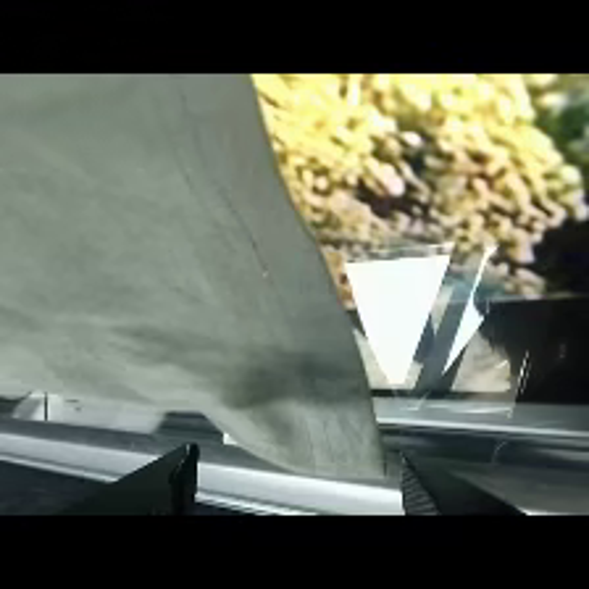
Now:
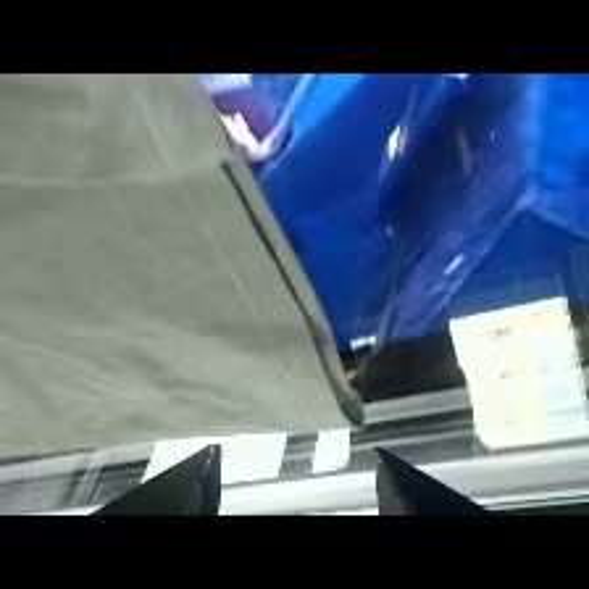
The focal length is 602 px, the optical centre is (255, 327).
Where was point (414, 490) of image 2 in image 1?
on the gripper
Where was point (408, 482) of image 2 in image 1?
on the gripper
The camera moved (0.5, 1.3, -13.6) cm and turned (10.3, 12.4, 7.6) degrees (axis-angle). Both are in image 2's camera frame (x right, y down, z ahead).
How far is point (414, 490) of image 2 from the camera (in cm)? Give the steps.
In image 1: it moves with the camera, so can't triangulate
Depth by eye ~ 15.2 cm
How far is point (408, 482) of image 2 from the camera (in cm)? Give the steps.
In image 1: it moves with the camera, so can't triangulate
Depth by eye ~ 15.8 cm
